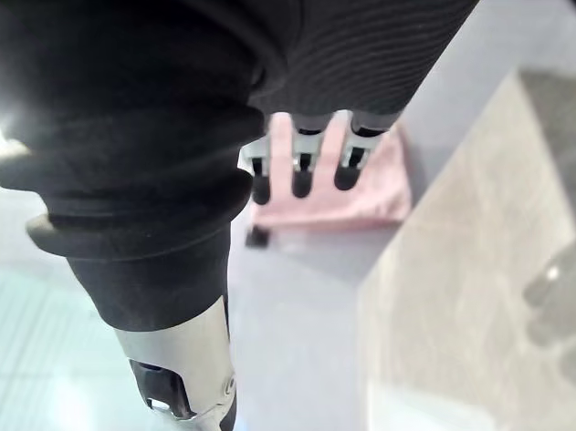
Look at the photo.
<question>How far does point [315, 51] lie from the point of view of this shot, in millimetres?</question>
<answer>~61 millimetres</answer>
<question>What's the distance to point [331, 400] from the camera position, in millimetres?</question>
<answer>~477 millimetres</answer>
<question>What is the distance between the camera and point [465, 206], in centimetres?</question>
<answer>~16.7 centimetres</answer>
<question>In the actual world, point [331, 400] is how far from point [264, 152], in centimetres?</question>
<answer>~49.1 centimetres</answer>
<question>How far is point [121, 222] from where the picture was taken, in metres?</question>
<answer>~0.048 metres</answer>
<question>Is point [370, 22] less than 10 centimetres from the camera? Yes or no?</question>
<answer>yes</answer>
